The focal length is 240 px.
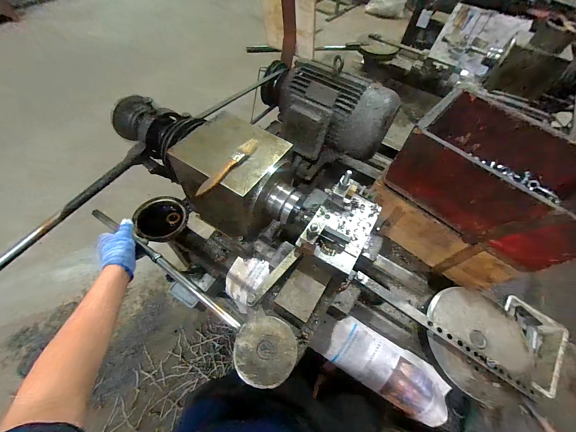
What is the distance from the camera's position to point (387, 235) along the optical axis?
2.299 feet

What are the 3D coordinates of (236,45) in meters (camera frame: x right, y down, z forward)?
(-0.302, -1.001, 1.435)

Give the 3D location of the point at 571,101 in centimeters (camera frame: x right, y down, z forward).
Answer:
(99.8, -40.3, 85.9)

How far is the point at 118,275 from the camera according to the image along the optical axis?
0.410 metres

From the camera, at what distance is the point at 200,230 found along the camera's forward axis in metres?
0.669

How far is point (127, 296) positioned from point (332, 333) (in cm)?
112.2

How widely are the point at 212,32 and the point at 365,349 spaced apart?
63.09 inches

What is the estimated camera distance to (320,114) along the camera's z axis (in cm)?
59.6

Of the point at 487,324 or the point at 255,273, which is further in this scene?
the point at 255,273

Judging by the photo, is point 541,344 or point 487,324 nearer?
point 487,324

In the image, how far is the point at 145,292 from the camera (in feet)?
4.131

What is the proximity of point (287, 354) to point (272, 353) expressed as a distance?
2.3 centimetres

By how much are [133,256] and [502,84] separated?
1.333 meters

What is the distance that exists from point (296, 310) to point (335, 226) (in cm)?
17.6

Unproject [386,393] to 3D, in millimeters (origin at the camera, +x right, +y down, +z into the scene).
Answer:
(205, 370, 510)

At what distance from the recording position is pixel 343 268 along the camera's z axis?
1.441 feet

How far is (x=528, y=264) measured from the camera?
478mm

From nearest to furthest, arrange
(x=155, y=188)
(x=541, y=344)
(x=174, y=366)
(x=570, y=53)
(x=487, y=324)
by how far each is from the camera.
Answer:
(x=487, y=324) < (x=541, y=344) < (x=570, y=53) < (x=174, y=366) < (x=155, y=188)

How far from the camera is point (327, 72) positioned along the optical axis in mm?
617

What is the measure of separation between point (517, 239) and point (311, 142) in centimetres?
47.9

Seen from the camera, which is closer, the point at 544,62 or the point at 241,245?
the point at 241,245

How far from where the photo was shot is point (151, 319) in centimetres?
120.7

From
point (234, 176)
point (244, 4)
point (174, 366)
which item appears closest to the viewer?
point (234, 176)
